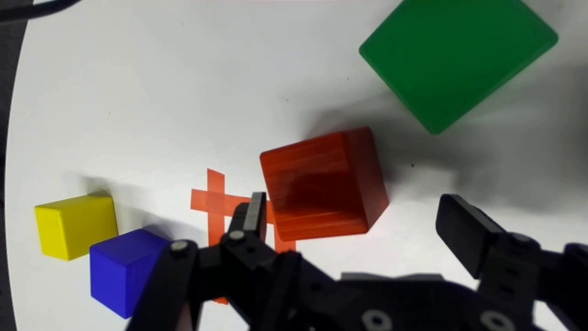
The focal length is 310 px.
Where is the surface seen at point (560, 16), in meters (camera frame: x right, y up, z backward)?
(0.120, 0.066, -0.140)

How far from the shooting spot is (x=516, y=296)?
0.08 meters

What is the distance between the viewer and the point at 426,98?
0.406 feet

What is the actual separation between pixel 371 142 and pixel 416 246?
0.218ft

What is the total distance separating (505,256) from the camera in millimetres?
96

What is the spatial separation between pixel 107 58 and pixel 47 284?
33.6 cm

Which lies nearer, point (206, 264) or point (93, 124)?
point (206, 264)

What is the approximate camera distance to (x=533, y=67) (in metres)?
0.15

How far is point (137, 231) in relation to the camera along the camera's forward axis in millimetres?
303

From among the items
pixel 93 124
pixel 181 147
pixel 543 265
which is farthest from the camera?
pixel 93 124

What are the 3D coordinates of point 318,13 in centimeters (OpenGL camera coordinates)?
(1.8, 9.3, -19.3)

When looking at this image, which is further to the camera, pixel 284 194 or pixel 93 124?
pixel 93 124

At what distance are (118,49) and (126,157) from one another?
101 millimetres

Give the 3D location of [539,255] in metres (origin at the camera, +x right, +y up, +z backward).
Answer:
(0.086, -0.031, -0.108)

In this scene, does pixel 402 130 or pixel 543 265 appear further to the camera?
pixel 402 130

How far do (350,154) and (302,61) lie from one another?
0.287 ft

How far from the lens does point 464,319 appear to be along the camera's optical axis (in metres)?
0.07

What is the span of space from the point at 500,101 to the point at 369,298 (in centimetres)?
13.1

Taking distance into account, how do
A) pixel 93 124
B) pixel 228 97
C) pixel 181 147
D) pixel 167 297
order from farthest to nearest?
1. pixel 93 124
2. pixel 181 147
3. pixel 228 97
4. pixel 167 297

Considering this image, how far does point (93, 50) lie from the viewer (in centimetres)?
30.6

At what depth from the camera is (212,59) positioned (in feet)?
0.78

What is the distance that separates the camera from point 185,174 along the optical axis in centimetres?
26.9

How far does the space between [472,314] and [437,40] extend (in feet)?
0.31
